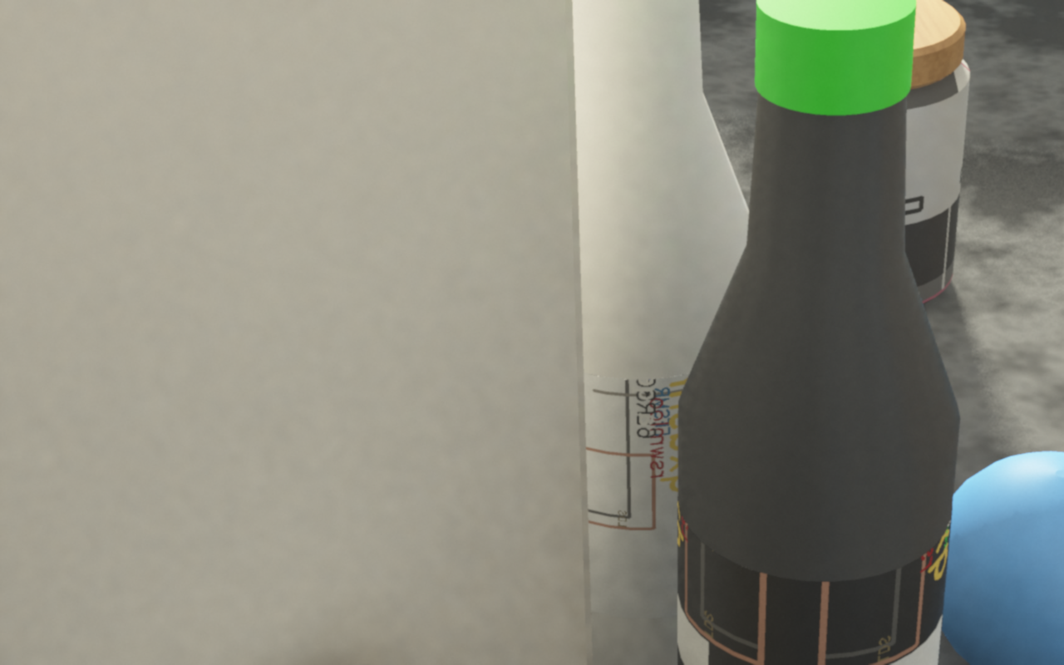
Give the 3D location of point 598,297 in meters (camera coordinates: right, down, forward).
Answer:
(0.016, -0.008, 0.454)

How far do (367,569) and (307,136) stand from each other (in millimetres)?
99

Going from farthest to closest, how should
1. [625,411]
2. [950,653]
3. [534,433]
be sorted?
[950,653] → [625,411] → [534,433]

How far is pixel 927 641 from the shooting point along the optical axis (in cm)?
41.7

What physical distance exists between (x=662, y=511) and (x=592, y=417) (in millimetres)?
33

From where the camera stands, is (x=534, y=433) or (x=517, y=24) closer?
(x=517, y=24)

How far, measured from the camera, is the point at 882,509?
0.387 meters

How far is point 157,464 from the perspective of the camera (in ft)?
1.152

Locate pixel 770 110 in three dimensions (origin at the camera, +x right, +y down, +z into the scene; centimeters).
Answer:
(4.6, -4.3, 36.5)

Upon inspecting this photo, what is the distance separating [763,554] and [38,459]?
150 millimetres

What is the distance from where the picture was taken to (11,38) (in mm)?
301

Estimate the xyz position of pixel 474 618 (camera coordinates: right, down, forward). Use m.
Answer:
(-0.013, 0.063, 0.418)

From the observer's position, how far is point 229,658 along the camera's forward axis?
1.250ft

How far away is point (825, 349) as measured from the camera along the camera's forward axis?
0.377 metres

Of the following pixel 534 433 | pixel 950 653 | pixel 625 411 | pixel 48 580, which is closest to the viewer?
pixel 48 580

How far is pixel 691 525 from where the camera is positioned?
0.410 m

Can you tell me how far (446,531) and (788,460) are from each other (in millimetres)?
74

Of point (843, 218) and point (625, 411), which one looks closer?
point (843, 218)

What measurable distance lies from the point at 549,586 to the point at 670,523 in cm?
6.8

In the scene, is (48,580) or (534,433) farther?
(534,433)

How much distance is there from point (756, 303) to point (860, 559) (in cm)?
5.8

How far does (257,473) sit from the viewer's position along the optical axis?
0.366 meters

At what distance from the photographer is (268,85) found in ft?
1.087
